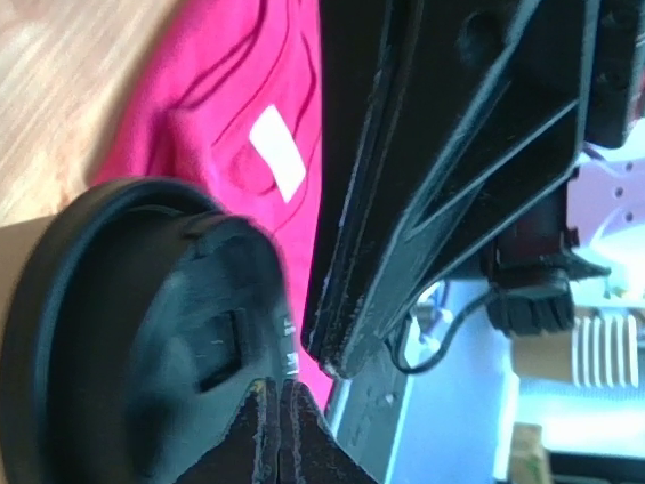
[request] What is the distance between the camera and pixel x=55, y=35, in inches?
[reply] About 10.2 inches.
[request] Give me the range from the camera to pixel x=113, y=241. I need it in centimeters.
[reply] About 14.1 centimeters.
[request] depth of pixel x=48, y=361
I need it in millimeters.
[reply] About 126 millimeters.
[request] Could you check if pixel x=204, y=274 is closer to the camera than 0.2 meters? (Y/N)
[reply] Y.
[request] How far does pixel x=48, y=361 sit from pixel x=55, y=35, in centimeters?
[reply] About 16.9 centimeters.
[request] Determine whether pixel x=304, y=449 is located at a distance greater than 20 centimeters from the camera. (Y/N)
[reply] N.
